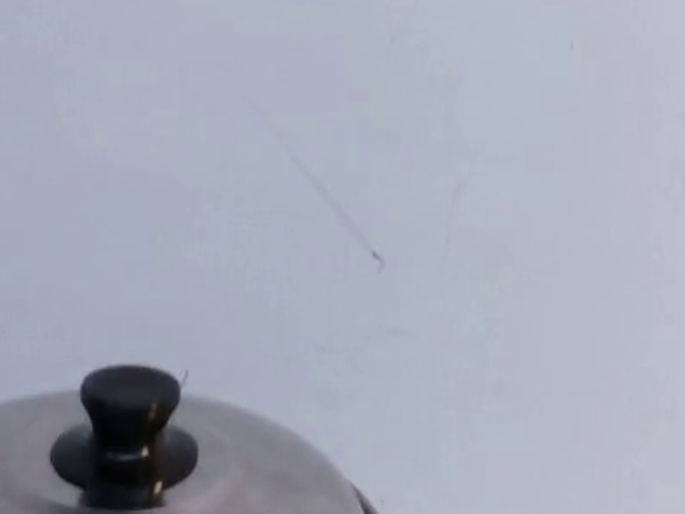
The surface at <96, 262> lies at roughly 63.4cm from the camera.
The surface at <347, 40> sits 57.5cm from the camera.
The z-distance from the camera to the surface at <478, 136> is 58.3cm.
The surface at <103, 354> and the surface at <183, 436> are 25.4cm apart.
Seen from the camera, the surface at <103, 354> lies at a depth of 65.3cm.
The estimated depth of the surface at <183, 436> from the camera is 41.3cm.
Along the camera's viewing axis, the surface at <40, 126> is 61.1cm out.
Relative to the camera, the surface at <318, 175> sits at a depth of 60.2cm.
